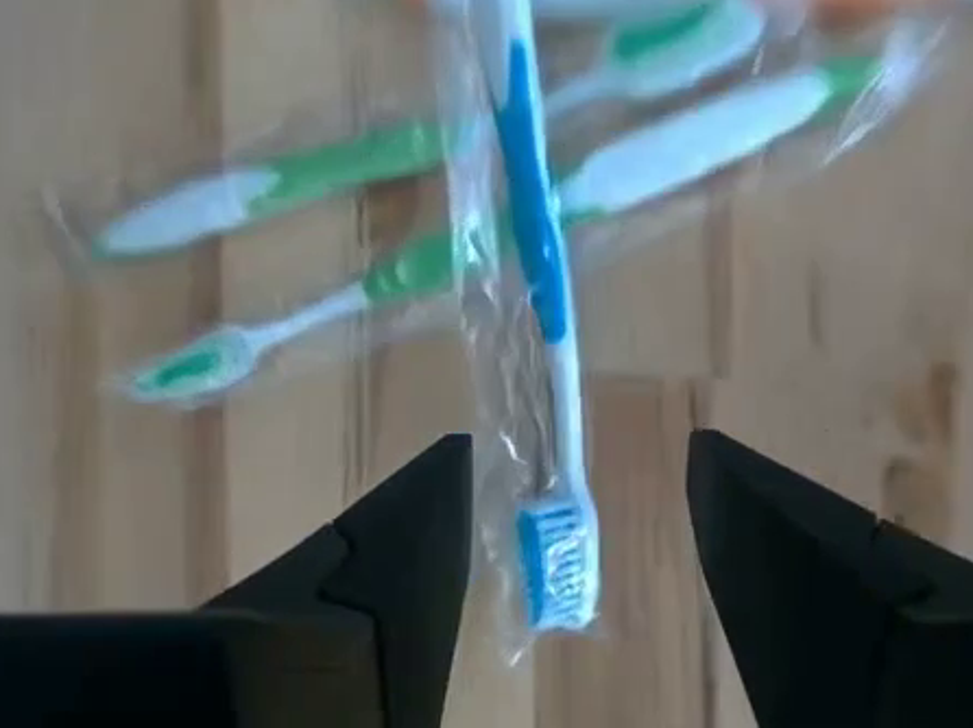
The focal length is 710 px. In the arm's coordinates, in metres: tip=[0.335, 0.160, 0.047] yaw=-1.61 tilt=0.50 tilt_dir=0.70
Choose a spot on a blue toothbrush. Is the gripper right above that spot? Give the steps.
Blue toothbrush: pixel (557, 519)
Going straight down, the gripper lands at: (651, 419)
Gap right in the image ≈ -0.016 m
Gap up in the image ≈ -0.020 m
Image right, in the arm's axes = (cos(yaw), sin(yaw)) = (cos(-1.61), sin(-1.61)) = (-0.039, -0.999)
Image up, in the arm's axes = (-sin(yaw), cos(yaw)) = (0.999, -0.039)
Move = gap right × image right + gap up × image up = -0.016 × (-0.039, -0.999) + (-0.020) × (0.999, -0.039) = (-0.019, 0.017) m
Target = tip + move = (0.335, 0.160) + (-0.019, 0.017) = (0.316, 0.177) m
Distance to move = √((-0.019)² + 0.017²) = 0.025 m
Lined up (within 0.02 m)? 0.025 ≥ 0.02, so no
